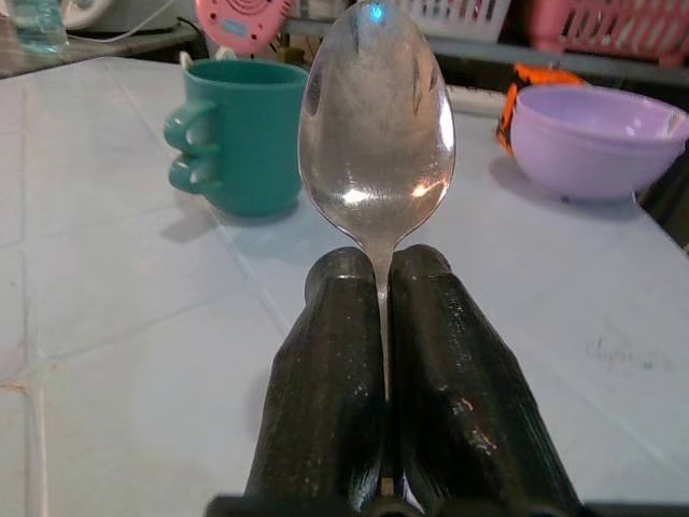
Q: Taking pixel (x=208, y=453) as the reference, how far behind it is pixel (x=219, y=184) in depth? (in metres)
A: 0.128 meters.
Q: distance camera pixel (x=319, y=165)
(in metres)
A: 0.118 meters.
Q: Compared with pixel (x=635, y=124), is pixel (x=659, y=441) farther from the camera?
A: No.
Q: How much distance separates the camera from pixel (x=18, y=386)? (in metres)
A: 0.174 meters.
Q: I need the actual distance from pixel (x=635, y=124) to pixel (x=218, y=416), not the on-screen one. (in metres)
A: 0.435 meters.
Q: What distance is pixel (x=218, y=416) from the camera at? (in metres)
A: 0.170 meters.
